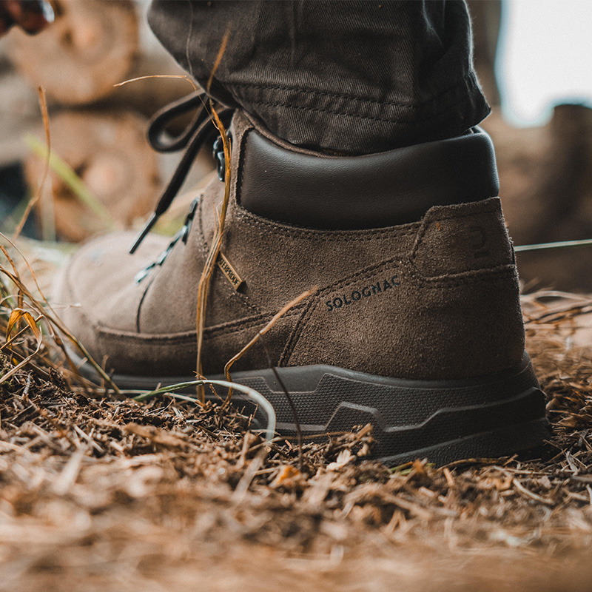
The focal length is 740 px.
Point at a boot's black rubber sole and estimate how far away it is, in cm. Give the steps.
Position in the image: (396, 408)
Opposite edges: (85, 371), (547, 427)
Size in pixels = √((547 − 85)² + (427 − 371)²) = 465 px
True size ≈ 21.7 cm
Depth = focal length × true size / size in pixels = 740 × 21.7 / 465 = 34.5 cm
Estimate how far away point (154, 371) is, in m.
0.42
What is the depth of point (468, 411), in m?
0.34
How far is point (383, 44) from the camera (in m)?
0.33
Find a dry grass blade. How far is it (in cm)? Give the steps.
Position in the image: (219, 231)
Opposite edges: (201, 400), (228, 36)
Size in pixels = √((228 − 201)² + (400 − 36)²) = 365 px
True size ≈ 19.0 cm
Depth = focal length × true size / size in pixels = 740 × 19.0 / 365 = 38.5 cm
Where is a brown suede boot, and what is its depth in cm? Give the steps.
Position in the image: (362, 313)
Opposite edges: (74, 261), (522, 324)
Size in pixels = √((522 − 74)² + (324 − 261)²) = 452 px
True size ≈ 21.4 cm
Depth = focal length × true size / size in pixels = 740 × 21.4 / 452 = 35.0 cm
